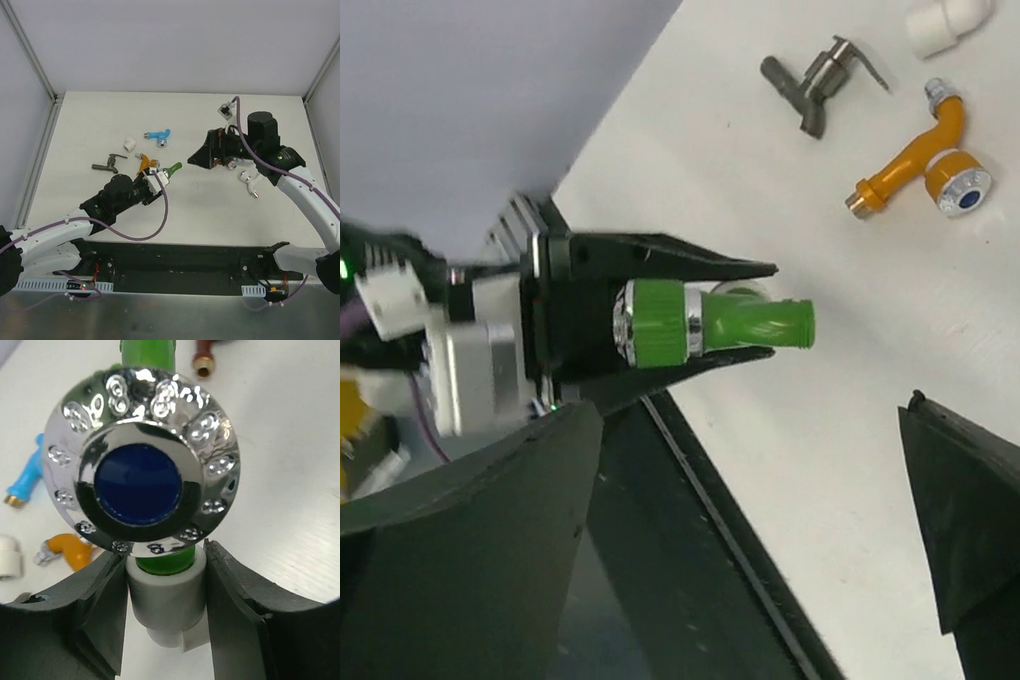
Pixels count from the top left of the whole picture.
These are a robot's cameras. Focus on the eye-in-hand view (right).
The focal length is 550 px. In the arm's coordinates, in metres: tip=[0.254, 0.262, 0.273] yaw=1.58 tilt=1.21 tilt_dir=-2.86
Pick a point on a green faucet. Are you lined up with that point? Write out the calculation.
Green faucet: pixel (724, 323)
Where the gripper would land if lowered straight down: (993, 452)
Gap right in the picture ~ -0.049 m
Gap up in the picture ~ 0.044 m
Picture right, in the arm's axes = (cos(yaw), sin(yaw)) = (cos(1.58), sin(1.58)) = (-0.009, 1.000)
Picture up, in the arm's axes = (-sin(yaw), cos(yaw)) = (-1.000, -0.009)
Move = gap right * picture right + gap up * picture up = -0.049 * (-0.009, 1.000) + 0.044 * (-1.000, -0.009) = (-0.044, -0.049) m
Target = tip + move = (0.254, 0.262) + (-0.044, -0.049) = (0.210, 0.213) m
Distance to move = sqrt((-0.044)**2 + (-0.049)**2) = 0.066 m
Lined up (within 0.02 m)? 0.066 >= 0.02, so no
